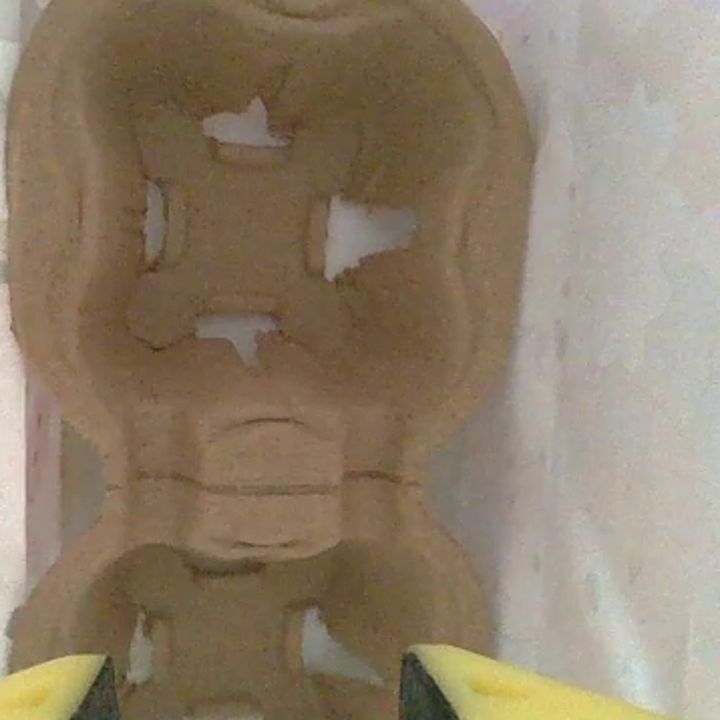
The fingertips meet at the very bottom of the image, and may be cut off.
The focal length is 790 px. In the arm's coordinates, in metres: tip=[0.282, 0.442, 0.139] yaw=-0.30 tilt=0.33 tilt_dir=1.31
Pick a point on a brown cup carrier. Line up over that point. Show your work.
Brown cup carrier: at (264, 513)
Spot straight below the gripper: (261, 514)
Offset right in the picture ~ 0.001 m
Offset up in the picture ~ 0.000 m
Picture right, in the arm's axes = (cos(yaw), sin(yaw)) = (cos(-0.30), sin(-0.30)) = (0.955, -0.296)
Picture up, in the arm's axes = (-sin(yaw), cos(yaw)) = (0.296, 0.955)
Move = offset right * picture right + offset up * picture up = 0.001 * (0.955, -0.296) + 0.000 * (0.296, 0.955) = (0.001, 0.000) m
Target = tip + move = (0.282, 0.442) + (0.001, 0.000) = (0.283, 0.442) m
Distance to move = sqrt(0.001**2 + 0.000**2) = 0.001 m
Already lined up (within 0.02 m)? 0.001 < 0.02, so yes
